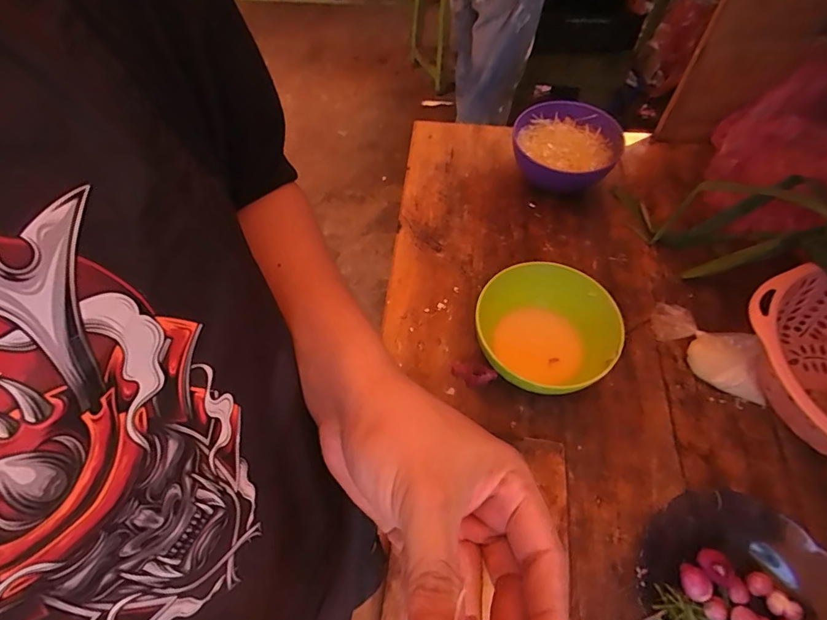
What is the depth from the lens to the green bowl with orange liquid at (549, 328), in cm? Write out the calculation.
Edge pixels: (475, 329), (625, 329)
Actual span across the view ≈ 16.3 cm
Span in pixels = 625 − 475 = 150 px
Focal length ≈ 460 px
Distance = focal length × actual span / span in pixels = 460 × 16.3 / 150 = 50.0 cm
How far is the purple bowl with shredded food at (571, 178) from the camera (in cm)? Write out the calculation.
Edge pixels: (512, 147), (624, 147)
Actual span across the view ≈ 16.3 cm
Span in pixels = 624 − 512 = 112 px
Distance = focal length × actual span / span in pixels = 460 × 16.3 / 112 = 66.9 cm
